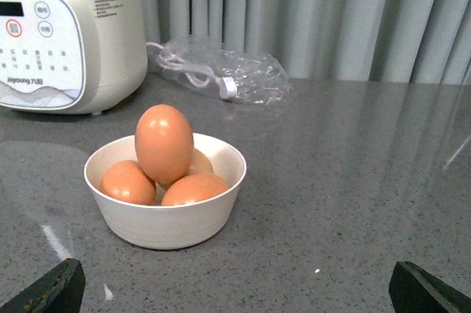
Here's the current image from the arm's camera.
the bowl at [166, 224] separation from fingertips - 15.0 cm
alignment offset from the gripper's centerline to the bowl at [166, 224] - left 3.0 cm, down 7.6 cm
